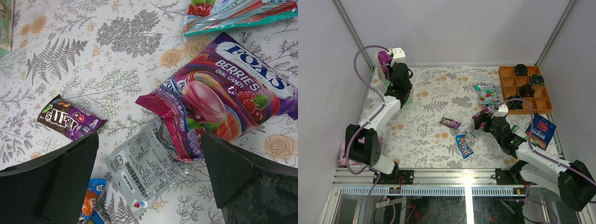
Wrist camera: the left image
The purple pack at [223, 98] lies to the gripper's right.
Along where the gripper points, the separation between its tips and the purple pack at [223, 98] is 4.6 centimeters.
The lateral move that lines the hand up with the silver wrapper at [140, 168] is 1.2 centimeters left.
